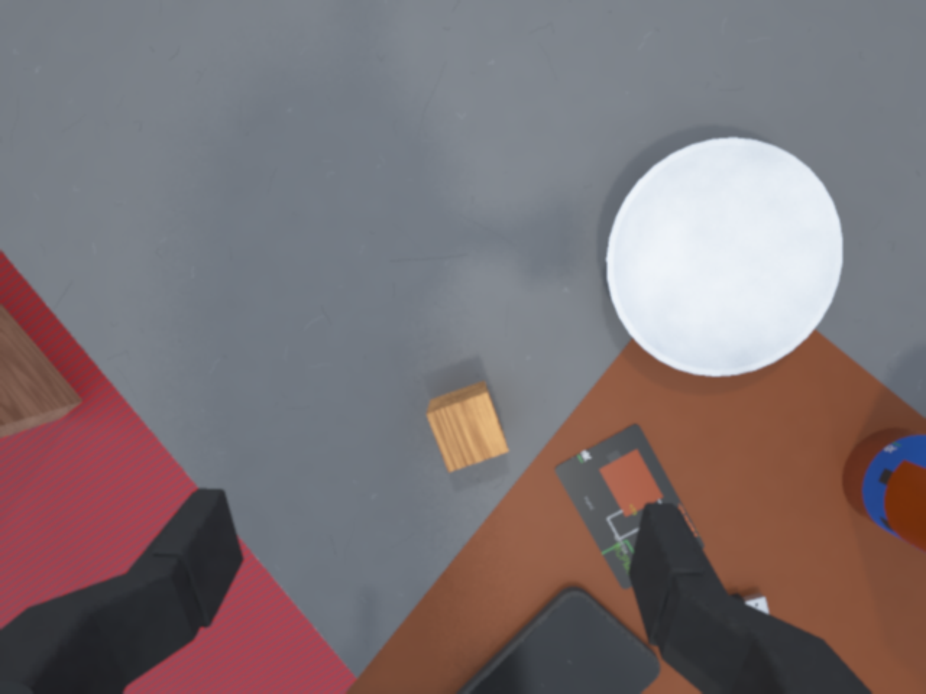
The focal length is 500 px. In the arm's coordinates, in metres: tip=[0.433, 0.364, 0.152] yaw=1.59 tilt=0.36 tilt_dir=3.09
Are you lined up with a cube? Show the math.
Cube: pixel (466, 427)
Spot straight below the gripper: (448, 410)
Gap right in the picture: about 0.010 m
Gap up in the picture: about -0.008 m
Picture right, in the arm's axes = (cos(yaw), sin(yaw)) = (cos(1.59), sin(1.59)) = (-0.019, 1.000)
Picture up, in the arm's axes = (-sin(yaw), cos(yaw)) = (-1.000, -0.019)
Move = gap right * picture right + gap up * picture up = 0.010 * (-0.019, 1.000) + (-0.008) * (-1.000, -0.019) = (0.008, 0.010) m
Target = tip + move = (0.433, 0.364) + (0.008, 0.010) = (0.441, 0.374) m
Length of the move = sqrt(0.008^2 + 0.010^2) = 0.013 m
Lined up (within 0.02 m)? 0.013 < 0.02, so yes
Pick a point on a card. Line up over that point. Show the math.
Card: pixel (618, 493)
Spot straight below the gripper: (448, 410)
Gap right in the picture: about 0.097 m
Gap up in the picture: about -0.055 m
Picture right, in the arm's axes = (cos(yaw), sin(yaw)) = (cos(1.59), sin(1.59)) = (-0.019, 1.000)
Picture up, in the arm's axes = (-sin(yaw), cos(yaw)) = (-1.000, -0.019)
Move = gap right * picture right + gap up * picture up = 0.097 * (-0.019, 1.000) + (-0.055) * (-1.000, -0.019) = (0.053, 0.098) m
Target = tip + move = (0.433, 0.364) + (0.053, 0.098) = (0.486, 0.462) m
Length of the move = sqrt(0.053^2 + 0.098^2) = 0.111 m
Lined up already (within 0.02 m)? 0.111 >= 0.02, so no
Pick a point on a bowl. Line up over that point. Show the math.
Bowl: pixel (724, 256)
Spot straight below the gripper: (448, 410)
Gap right in the picture: about 0.145 m
Gap up in the picture: about 0.079 m
Picture right, in the arm's axes = (cos(yaw), sin(yaw)) = (cos(1.59), sin(1.59)) = (-0.019, 1.000)
Picture up, in the arm's axes = (-sin(yaw), cos(yaw)) = (-1.000, -0.019)
Move = gap right * picture right + gap up * picture up = 0.145 * (-0.019, 1.000) + 0.079 * (-1.000, -0.019) = (-0.082, 0.143) m
Target = tip + move = (0.433, 0.364) + (-0.082, 0.143) = (0.351, 0.507) m
Length of the move = sqrt((-0.082)^2 + 0.143^2) = 0.165 m
Lined up already (within 0.02 m)? 0.165 >= 0.02, so no
